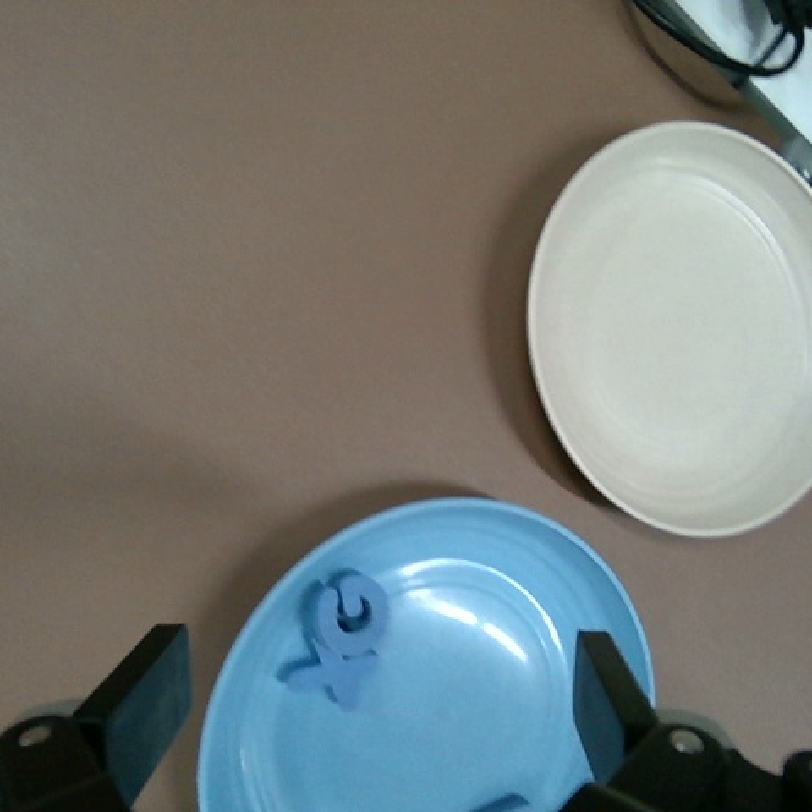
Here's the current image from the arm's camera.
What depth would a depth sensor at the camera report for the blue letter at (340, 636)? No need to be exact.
0.26 m

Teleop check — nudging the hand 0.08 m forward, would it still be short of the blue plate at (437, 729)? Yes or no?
yes

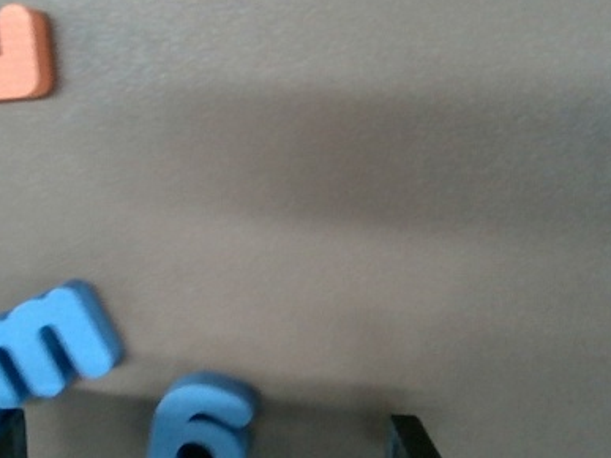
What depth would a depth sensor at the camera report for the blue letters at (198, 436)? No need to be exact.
0.15 m

